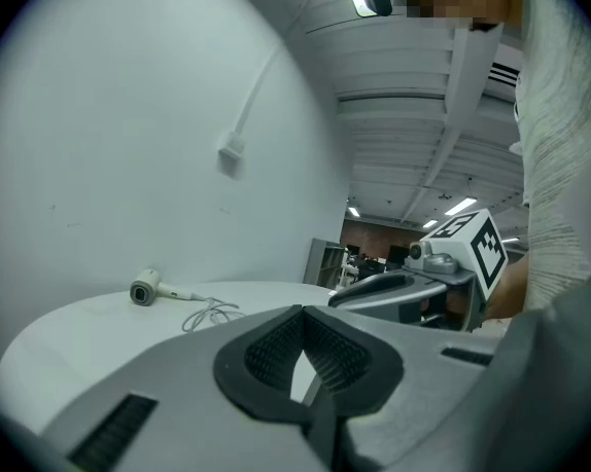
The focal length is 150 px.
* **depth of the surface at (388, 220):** 4.210 m
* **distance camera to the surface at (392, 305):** 0.104 m
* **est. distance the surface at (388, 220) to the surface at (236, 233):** 4.685 m
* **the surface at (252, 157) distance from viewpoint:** 0.667 m
